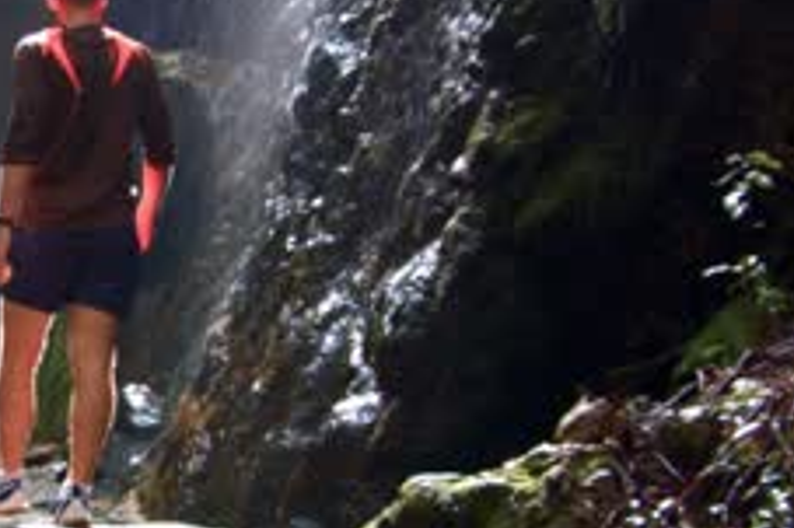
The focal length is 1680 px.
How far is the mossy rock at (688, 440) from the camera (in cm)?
510.4
